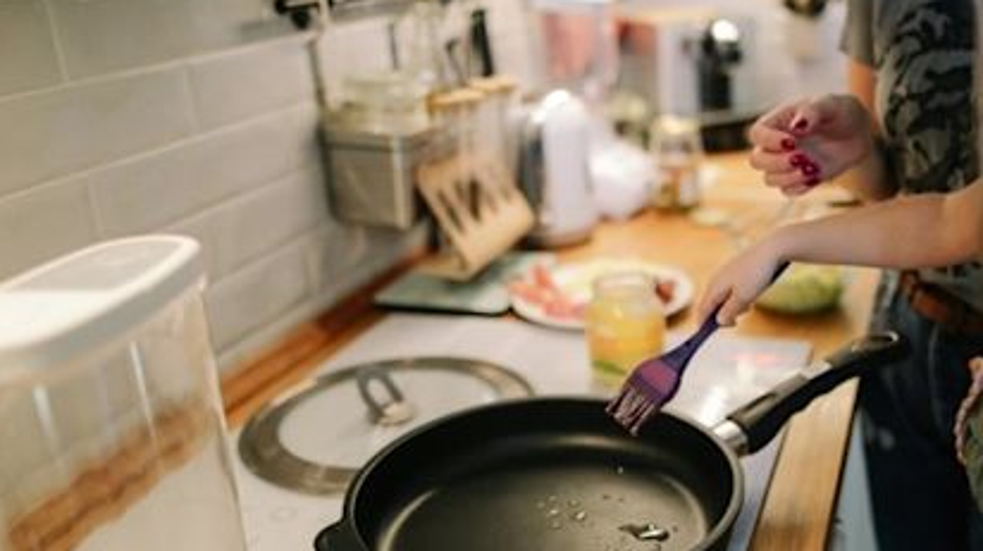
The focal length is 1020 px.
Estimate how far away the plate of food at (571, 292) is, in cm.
134.9
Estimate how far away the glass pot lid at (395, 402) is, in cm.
107.0
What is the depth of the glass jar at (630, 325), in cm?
110.3
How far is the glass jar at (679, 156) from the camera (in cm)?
174.4
